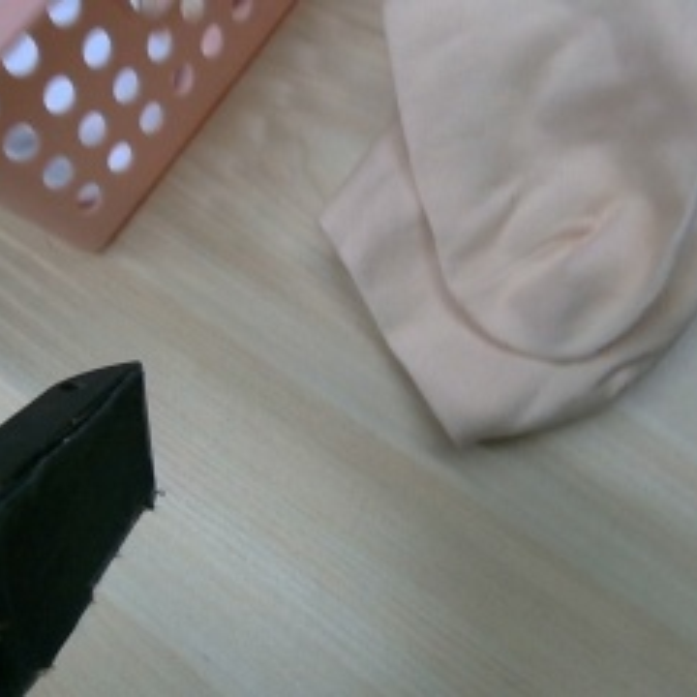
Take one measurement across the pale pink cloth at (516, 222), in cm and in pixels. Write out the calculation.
True size ≈ 10.5 cm
Edges: (323, 222), (689, 222)
Size in pixels = 689 - 323 = 366 px
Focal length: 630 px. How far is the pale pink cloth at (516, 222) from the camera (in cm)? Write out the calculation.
Distance = focal length · true size / size in pixels = 630 · 10.5 / 366 = 18.1 cm
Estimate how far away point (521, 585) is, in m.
0.166
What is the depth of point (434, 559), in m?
0.170
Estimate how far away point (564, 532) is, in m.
0.168
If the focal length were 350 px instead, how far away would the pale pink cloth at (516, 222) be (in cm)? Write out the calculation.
Distance = focal length · true size / size in pixels = 350 · 10.5 / 366 = 10.0 cm
